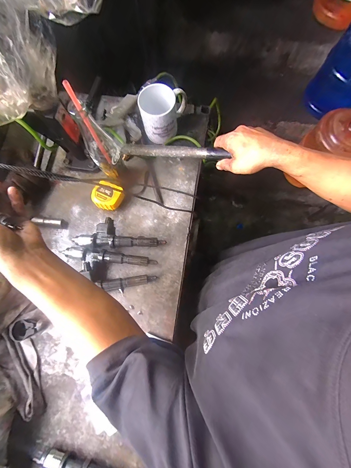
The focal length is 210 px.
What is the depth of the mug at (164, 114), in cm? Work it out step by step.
Edge pixels: (160, 83), (160, 144)
True span ≈ 14.3 cm
Span in pixels = 144 − 83 = 61 px
Distance from the camera = focal length × true span / span in pixels = 210 × 14.3 / 61 = 49.2 cm
